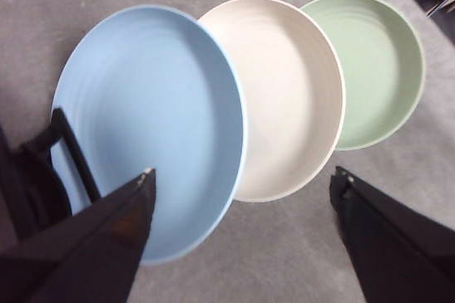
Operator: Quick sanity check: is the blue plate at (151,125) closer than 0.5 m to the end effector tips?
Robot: Yes
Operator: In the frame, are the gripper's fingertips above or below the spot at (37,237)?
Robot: Above
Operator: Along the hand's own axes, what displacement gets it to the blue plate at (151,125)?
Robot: 0.082 m left, 0.062 m down, 0.190 m forward
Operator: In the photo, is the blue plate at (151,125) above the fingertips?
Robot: Yes
